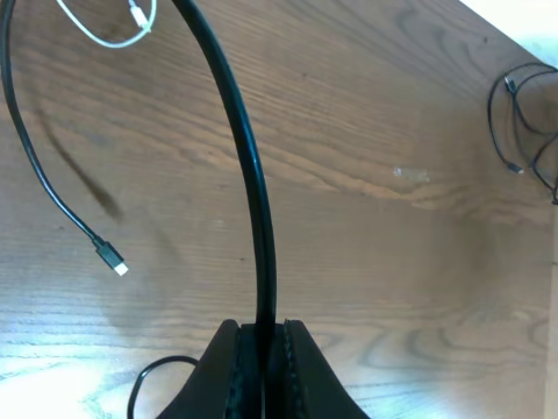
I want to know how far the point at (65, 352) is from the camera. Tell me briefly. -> Around 30.0 centimetres.
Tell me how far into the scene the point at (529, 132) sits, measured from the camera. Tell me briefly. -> Around 76.9 centimetres.
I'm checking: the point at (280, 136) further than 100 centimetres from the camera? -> no
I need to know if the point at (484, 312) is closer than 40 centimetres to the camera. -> no
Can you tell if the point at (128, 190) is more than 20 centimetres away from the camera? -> yes
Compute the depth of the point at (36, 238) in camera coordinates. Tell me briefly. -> It's 28.8 centimetres away.
